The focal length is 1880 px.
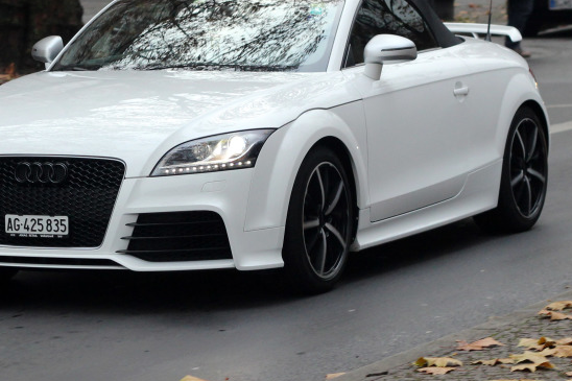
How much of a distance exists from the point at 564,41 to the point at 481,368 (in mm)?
17564

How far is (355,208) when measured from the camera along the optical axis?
8.68m

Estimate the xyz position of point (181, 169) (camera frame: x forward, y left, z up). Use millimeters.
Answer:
(7850, 438, 87)

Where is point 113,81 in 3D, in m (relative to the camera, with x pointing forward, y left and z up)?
(8.72, 0.80, 0.51)

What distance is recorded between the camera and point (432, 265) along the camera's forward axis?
929 cm

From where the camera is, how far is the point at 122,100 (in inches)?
328

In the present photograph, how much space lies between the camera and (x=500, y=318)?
7576 millimetres

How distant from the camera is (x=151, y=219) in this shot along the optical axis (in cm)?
785

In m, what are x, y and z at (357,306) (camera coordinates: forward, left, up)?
(8.24, -0.31, -0.50)

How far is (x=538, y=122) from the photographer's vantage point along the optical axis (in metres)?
10.5

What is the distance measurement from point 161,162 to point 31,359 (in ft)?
3.62

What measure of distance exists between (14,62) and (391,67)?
9667 millimetres

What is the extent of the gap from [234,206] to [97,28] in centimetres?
202

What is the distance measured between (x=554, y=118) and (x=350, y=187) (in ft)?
23.0

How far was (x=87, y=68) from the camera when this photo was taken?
30.2ft

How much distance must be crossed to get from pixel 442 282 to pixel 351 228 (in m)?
0.52

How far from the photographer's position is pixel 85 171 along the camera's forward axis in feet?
25.9

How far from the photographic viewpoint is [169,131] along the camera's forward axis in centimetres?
790
